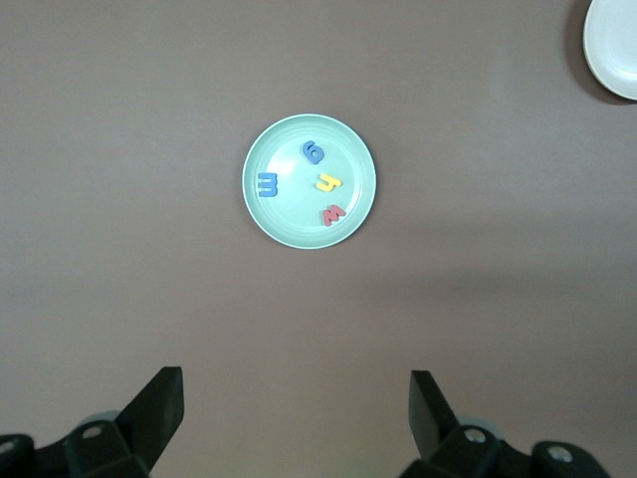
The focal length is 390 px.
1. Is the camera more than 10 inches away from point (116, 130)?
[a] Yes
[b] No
a
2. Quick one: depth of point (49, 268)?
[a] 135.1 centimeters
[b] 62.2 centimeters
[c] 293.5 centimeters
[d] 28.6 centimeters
b
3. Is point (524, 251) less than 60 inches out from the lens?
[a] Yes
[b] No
a
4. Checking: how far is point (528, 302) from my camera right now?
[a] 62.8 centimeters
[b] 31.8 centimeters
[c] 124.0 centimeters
a
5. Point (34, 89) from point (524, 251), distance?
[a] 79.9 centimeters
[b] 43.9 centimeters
a
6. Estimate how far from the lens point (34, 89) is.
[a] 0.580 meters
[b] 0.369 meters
a
